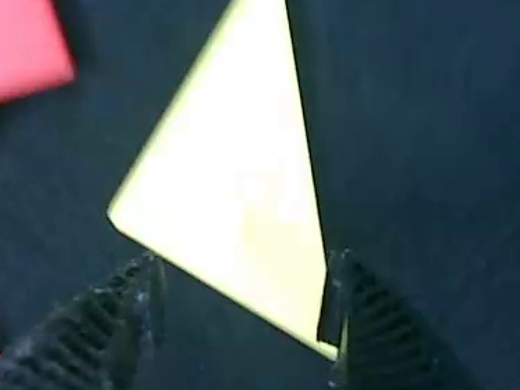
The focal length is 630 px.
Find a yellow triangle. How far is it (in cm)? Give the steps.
Pixel: (234, 141)
Endpoints: (127, 175), (307, 148)
Size in pixels = √((307 - 127)² + (175 - 148)²) = 182 px
Real size ≈ 4.5 cm
Distance from the camera = focal length × real size / size in pixels = 630 × 4.5 / 182 = 15.6 cm
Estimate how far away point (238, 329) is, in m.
0.17
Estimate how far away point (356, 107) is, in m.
0.15
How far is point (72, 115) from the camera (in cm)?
14.5
